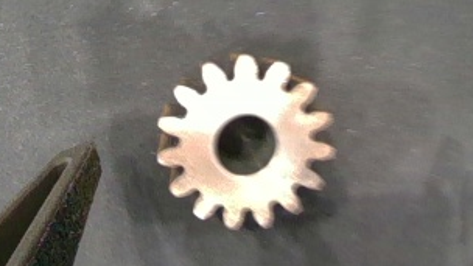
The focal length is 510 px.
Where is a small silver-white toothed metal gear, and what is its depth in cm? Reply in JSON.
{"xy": [241, 98], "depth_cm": 12.1}
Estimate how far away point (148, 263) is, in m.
0.15
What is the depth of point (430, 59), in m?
0.15
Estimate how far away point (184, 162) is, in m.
0.12
